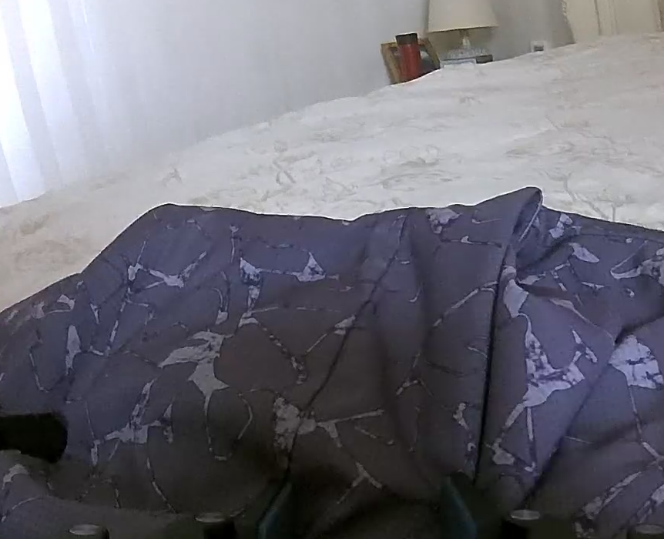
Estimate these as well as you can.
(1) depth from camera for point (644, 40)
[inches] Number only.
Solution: 36.3
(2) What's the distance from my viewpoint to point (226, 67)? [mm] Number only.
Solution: 1461
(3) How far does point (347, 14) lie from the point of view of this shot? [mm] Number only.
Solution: 1576
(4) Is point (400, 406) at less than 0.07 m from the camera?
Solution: No
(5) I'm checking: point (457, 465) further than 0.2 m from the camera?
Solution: No
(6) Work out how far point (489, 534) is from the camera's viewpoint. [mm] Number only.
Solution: 92
